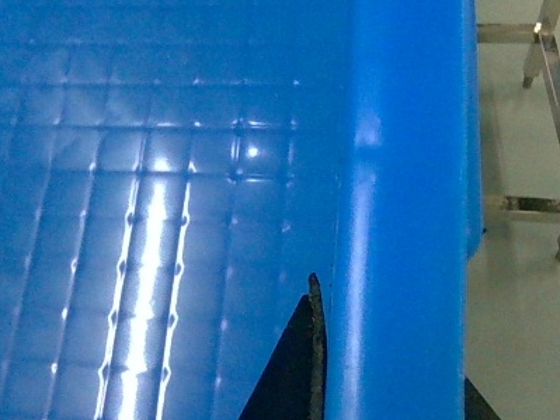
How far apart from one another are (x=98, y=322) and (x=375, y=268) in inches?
7.22

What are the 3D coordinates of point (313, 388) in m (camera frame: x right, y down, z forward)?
(0.004, 0.022, 0.069)

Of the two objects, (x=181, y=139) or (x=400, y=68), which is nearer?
(x=400, y=68)

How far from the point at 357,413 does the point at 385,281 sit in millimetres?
15

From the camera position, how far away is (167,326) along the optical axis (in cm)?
22.4

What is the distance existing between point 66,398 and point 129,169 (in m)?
0.094

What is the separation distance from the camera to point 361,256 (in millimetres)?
68

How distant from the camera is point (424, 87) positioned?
0.070m

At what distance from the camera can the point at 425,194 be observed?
6.8 cm

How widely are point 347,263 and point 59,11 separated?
0.815 ft

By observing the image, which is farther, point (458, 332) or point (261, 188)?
point (261, 188)

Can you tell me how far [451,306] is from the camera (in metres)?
0.066

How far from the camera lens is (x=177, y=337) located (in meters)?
0.222

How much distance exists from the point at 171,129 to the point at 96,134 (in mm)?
35

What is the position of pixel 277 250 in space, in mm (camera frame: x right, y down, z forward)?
(-1, 16, 227)

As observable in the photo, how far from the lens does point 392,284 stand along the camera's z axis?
6.7cm

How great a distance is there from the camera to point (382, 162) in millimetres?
68

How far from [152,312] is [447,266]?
177 mm

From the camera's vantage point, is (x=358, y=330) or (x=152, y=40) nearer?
(x=358, y=330)

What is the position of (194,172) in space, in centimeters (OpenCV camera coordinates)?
(-3.7, -1.6, 24.1)

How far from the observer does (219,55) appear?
0.251 m
